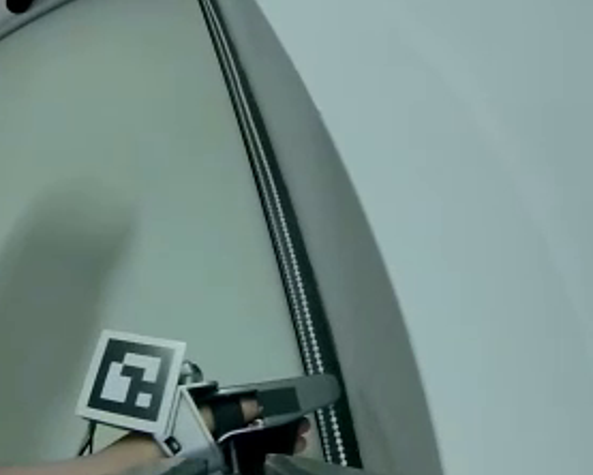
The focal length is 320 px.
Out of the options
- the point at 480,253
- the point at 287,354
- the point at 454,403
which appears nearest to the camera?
the point at 454,403

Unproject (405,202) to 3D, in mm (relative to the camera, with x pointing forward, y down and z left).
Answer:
(162, -18, -53)

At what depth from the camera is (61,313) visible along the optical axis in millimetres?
389

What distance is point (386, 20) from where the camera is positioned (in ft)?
0.787

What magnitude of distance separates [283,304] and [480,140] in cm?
29.1

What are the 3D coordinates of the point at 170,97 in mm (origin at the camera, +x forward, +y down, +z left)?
(567, -269, 224)

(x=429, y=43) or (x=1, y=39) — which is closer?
(x=429, y=43)

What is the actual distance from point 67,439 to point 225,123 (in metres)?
0.545

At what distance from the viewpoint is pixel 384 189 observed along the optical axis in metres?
0.166

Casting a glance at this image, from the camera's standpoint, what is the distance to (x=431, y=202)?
0.531 ft

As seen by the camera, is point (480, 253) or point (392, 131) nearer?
point (480, 253)

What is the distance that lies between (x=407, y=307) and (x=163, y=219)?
15.84 inches

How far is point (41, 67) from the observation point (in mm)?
662

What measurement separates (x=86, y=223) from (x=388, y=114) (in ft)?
1.536

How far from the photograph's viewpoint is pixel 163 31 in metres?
0.671

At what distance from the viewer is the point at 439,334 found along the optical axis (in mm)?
133

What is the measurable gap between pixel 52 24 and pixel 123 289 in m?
0.965

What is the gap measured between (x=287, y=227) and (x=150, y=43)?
0.574 meters

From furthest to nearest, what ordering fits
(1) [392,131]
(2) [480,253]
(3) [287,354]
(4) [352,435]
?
(3) [287,354] > (4) [352,435] > (1) [392,131] > (2) [480,253]

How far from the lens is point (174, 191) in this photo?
1.559 ft

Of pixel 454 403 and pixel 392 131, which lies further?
pixel 392 131

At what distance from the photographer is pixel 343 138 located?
181 mm

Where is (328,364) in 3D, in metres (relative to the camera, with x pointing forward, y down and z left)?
(0.344, 0.139, -0.039)
